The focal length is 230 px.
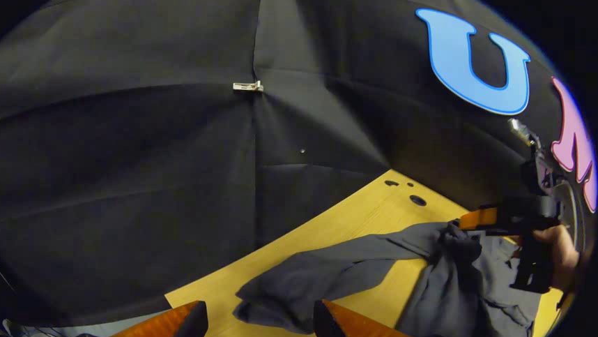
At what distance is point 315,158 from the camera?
2.543ft

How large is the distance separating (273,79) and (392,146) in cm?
44.8

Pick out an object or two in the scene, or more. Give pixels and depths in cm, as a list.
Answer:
- small pale clip [247,86]: 61.7 cm

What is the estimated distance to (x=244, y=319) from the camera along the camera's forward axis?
19.2 cm

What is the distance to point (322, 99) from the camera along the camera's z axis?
0.719 meters

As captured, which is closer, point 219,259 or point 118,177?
point 118,177

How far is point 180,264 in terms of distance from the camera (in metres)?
0.618

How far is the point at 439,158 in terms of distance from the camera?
0.589 m

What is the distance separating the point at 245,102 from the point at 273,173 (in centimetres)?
27.8

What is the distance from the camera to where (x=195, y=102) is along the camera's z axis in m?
0.530

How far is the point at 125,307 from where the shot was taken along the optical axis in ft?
1.586

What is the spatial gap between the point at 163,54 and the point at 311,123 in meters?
0.510

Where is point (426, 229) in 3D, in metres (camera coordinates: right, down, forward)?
(0.288, 0.133, 0.419)

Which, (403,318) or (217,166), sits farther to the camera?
(217,166)

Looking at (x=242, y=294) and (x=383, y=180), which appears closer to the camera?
(x=242, y=294)

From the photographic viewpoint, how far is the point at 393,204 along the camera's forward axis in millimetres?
540

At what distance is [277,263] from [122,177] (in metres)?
0.466

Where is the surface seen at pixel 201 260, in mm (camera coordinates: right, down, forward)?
(-342, 366, 674)
